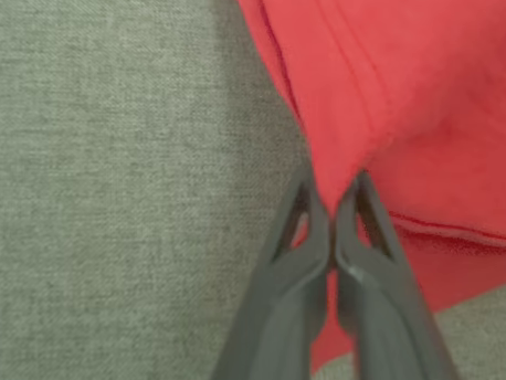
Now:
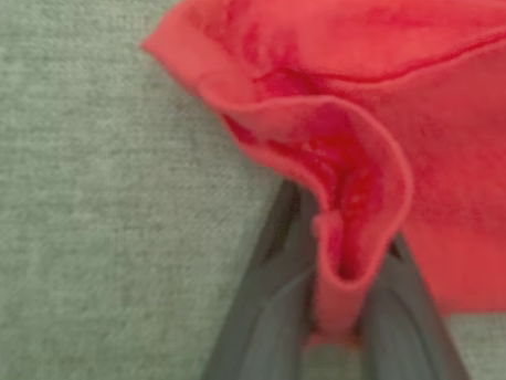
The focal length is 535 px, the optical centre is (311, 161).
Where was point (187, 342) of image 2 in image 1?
[199, 70]
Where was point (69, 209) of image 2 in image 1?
[130, 0]
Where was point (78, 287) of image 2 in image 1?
[136, 37]
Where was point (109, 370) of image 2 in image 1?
[155, 78]
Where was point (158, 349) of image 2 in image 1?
[182, 71]
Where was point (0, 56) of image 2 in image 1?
out of view
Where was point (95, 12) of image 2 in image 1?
out of view
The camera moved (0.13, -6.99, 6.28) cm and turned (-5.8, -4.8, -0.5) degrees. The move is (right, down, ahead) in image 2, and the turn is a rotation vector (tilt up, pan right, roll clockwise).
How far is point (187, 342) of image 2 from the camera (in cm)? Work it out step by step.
In image 1: (199, 70)
Lens distortion: small
Corrected for the turn = (199, 70) rotated by (5.8, 4.8, 0.5) degrees = (244, 14)
Parallax in y = 14 − 342 = -328 px
Pixels from centre = 14 − 161 = -147 px
Depth = (focal length × move down − pixels from centre × move ahead) / parallax = (535 × (-6.99) − (-147) × 6.28) / (-328) = (-3739.65 − (-923.16)) / (-328) = -2816.49 / (-328) = 8.6 cm
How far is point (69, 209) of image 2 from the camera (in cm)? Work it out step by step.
In image 1: (130, 0)
Lens distortion: small
Corrected for the turn = (130, 0) rotated by (5.8, 4.8, 0.5) degrees = (175, -58)
Parallax in y = -58 − 209 = -267 px
Pixels from centre = -58 − 161 = -219 px
Depth = (focal length × move down − pixels from centre × move ahead) / parallax = (535 × (-6.99) − (-219) × 6.28) / (-267) = (-3739.65 − (-1375.32)) / (-267) = -2364.33 / (-267) = 8.9 cm
